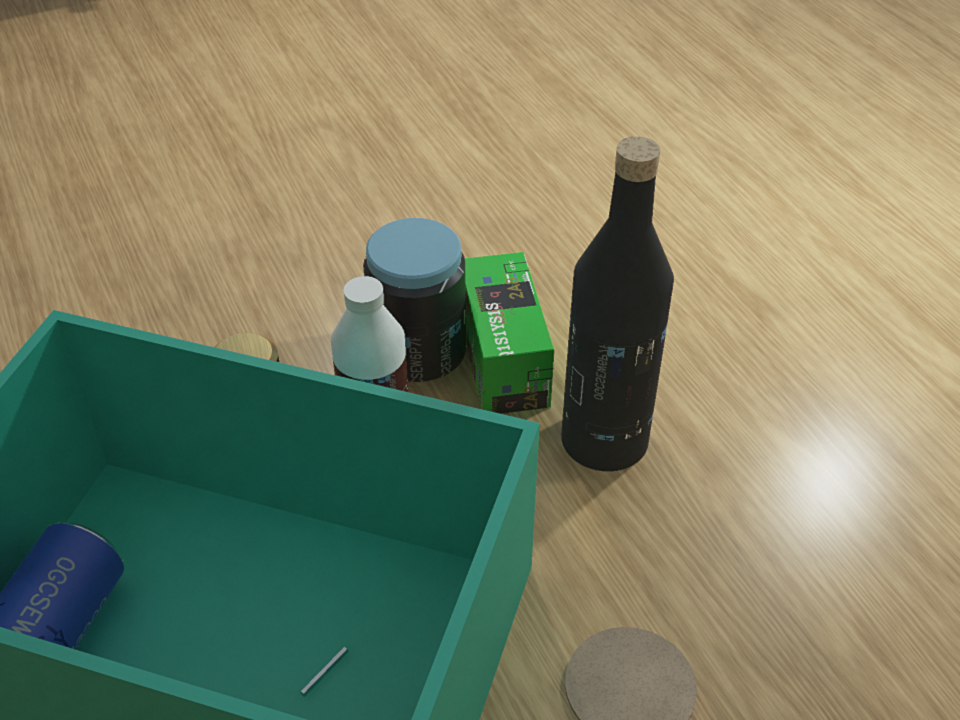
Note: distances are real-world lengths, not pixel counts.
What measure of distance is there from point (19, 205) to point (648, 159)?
0.757 m

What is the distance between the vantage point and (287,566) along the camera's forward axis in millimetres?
921

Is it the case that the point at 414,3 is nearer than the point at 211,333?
No

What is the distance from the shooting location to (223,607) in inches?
35.19

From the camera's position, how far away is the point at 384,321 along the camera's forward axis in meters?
0.913

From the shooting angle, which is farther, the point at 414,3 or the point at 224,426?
the point at 414,3

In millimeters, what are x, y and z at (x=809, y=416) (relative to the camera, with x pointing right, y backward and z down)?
(292, -1038, 50)

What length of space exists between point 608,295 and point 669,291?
0.161 feet

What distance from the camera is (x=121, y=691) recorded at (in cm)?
67.7

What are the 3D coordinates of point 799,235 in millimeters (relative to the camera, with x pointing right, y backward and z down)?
(332, -1218, -129)

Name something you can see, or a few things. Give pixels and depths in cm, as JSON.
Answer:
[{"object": "bottle", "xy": [618, 322], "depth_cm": 87.2}]

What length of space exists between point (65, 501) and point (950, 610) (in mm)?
698

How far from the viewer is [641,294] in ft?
2.818

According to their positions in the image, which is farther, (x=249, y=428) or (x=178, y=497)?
(x=178, y=497)

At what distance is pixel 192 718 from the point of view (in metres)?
0.672

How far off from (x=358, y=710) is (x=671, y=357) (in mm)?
446

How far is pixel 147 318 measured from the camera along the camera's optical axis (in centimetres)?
112.7

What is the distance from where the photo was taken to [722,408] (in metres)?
1.045
